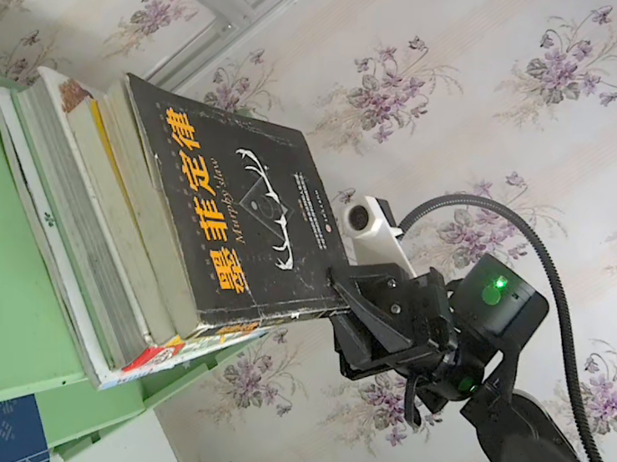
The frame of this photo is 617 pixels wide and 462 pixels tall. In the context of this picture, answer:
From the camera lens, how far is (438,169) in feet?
2.582

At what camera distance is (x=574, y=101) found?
29.48 inches

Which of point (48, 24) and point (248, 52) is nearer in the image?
point (48, 24)

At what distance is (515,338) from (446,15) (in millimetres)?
434

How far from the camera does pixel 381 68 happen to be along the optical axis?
78.9 cm

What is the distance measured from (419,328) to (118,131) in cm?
28.5

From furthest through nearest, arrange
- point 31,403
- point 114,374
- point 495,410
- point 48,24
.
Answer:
1. point 48,24
2. point 495,410
3. point 31,403
4. point 114,374

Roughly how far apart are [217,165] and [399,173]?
0.460 metres

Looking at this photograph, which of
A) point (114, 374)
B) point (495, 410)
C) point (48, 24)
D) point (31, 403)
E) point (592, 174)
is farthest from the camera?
point (592, 174)

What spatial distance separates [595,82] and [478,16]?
6.35 inches

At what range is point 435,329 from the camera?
48.6cm

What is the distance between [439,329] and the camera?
0.486m

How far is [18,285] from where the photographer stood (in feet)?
0.894

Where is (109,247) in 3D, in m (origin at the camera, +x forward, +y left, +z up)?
(0.302, 0.110, -0.008)

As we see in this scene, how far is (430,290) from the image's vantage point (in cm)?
49.8

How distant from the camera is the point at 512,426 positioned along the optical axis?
1.647 ft

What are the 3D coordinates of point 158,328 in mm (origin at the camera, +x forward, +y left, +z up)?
(293, 79, -46)

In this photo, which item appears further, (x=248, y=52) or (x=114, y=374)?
(x=248, y=52)

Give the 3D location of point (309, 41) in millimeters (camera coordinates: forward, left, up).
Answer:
(803, 1, 263)

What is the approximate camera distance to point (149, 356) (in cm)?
29.8

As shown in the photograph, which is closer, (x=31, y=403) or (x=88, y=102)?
(x=88, y=102)

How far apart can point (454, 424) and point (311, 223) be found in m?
0.453

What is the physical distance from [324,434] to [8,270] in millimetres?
643
